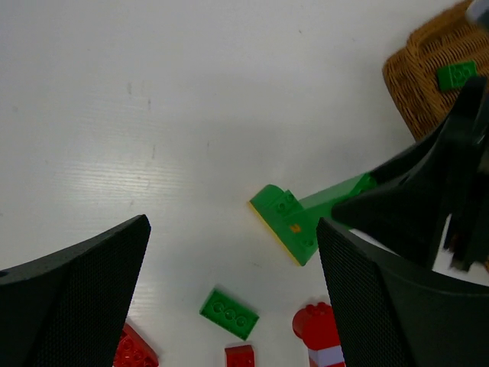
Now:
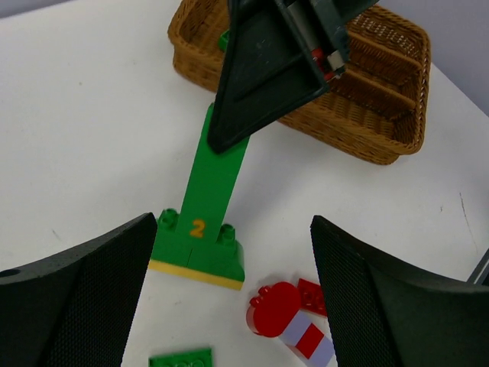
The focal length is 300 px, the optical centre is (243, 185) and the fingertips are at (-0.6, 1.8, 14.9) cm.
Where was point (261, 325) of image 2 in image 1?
[305, 332]
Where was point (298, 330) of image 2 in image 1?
[329, 359]
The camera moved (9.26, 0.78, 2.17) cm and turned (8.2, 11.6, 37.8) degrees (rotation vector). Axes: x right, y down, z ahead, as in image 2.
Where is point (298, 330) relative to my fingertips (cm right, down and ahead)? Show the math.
In image 1: (329, 359)
Lens distortion: small
Corrected for the turn = (329, 359) rotated by (-8.2, -11.6, -37.8) degrees = (375, 329)
Parallax in x = 375 - 298 = 77 px
Pixels from centre = 375 - 243 = 132 px
Depth = (focal length × move right - pixels from centre × move ahead) / parallax = (300 × 9.26 - 132 × 2.17) / 77 = (2778 - 286.44) / 77 = 2491.56 / 77 = 32.4 cm
Right of the camera ≈ 6.0 cm
Down from the camera ≈ 15.8 cm
From the fingertips = (right, down, depth) - fingertips = (6.0, 15.8, 32.4) - (-0.6, 1.8, 14.9) = (6.6, 14.0, 17.5) cm
Between the fingers? no
